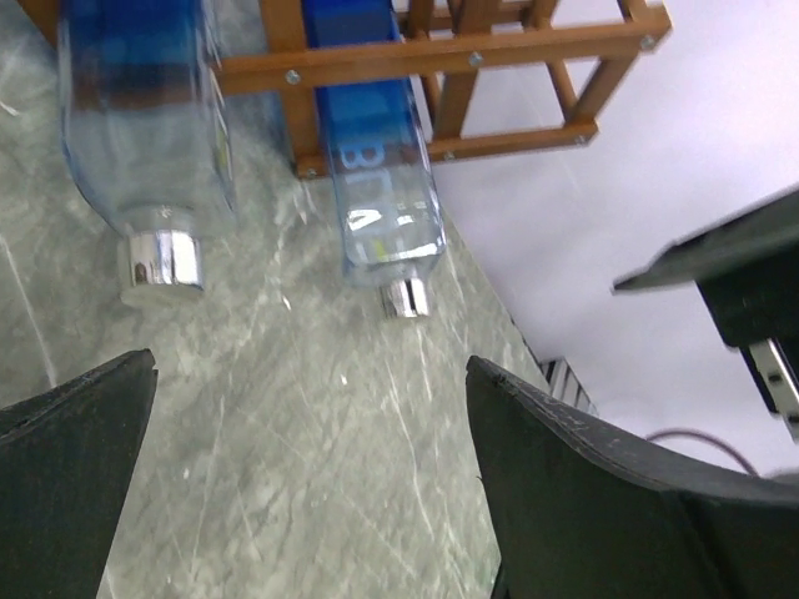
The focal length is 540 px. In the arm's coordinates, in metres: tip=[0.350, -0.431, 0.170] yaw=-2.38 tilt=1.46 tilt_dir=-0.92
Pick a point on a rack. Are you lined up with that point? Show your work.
Rack: pixel (297, 69)
Spot straight below the gripper: (91, 459)
Gap right in the image: about 0.024 m
Gap up in the image: about 0.197 m
Image right, in the arm's axes = (cos(yaw), sin(yaw)) = (cos(-2.38), sin(-2.38)) = (-0.724, -0.690)
Image up, in the arm's axes = (-sin(yaw), cos(yaw)) = (0.690, -0.724)
Move = gap right * image right + gap up * image up = 0.024 * (-0.724, -0.690) + 0.197 * (0.690, -0.724) = (0.119, -0.159) m
Goal = tip + move = (0.350, -0.431) + (0.119, -0.159) = (0.469, -0.590) m
Distance to move = sqrt(0.119^2 + (-0.159)^2) = 0.199 m
Lined up (within 0.02 m)? 0.199 >= 0.02, so no
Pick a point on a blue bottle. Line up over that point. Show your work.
Blue bottle: pixel (142, 105)
Spot straight below the gripper: (91, 459)
Gap right in the image: about -0.047 m, after correcting for the viewing angle (in raw pixels, the point is right of the landing spot)
Gap up in the image: about 0.110 m
Image right, in the arm's axes = (cos(yaw), sin(yaw)) = (cos(-2.38), sin(-2.38)) = (-0.724, -0.690)
Image up, in the arm's axes = (-sin(yaw), cos(yaw)) = (0.690, -0.724)
Move = gap right * image right + gap up * image up = -0.047 * (-0.724, -0.690) + 0.110 * (0.690, -0.724) = (0.110, -0.047) m
Goal = tip + move = (0.350, -0.431) + (0.110, -0.047) = (0.460, -0.478) m
Distance to move = sqrt(0.110^2 + (-0.047)^2) = 0.120 m
Lined up to begin with (within 0.02 m)? 0.120 >= 0.02, so no
